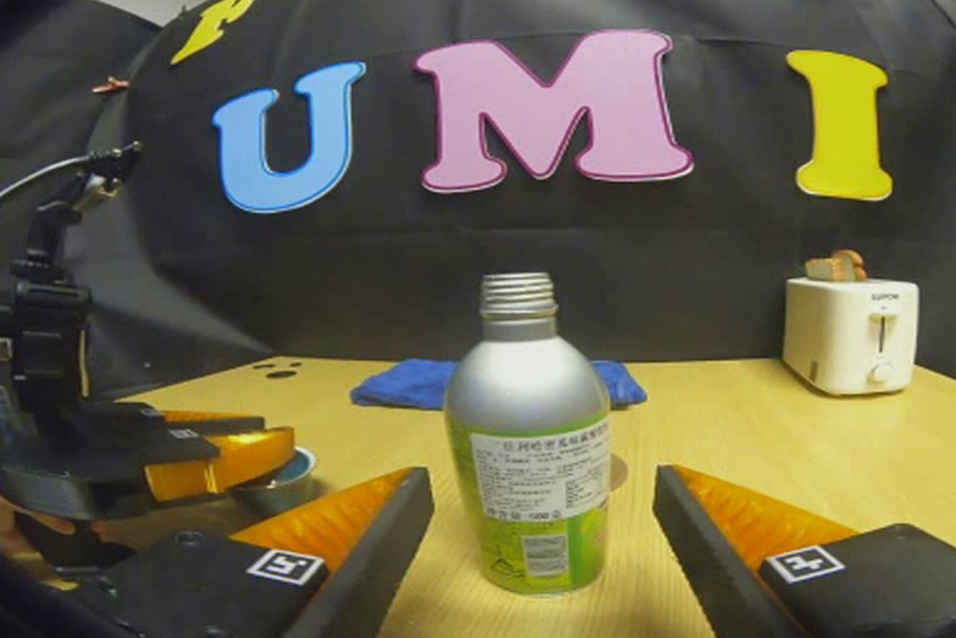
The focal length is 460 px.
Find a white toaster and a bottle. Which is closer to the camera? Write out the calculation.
White toaster: at (851, 319), depth ≈ 41.2 cm
Bottle: at (530, 430), depth ≈ 16.8 cm
Comparison: 16.8 < 41.2
Answer: bottle
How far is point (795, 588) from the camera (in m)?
0.063
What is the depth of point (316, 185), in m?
0.622
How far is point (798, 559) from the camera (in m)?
0.073
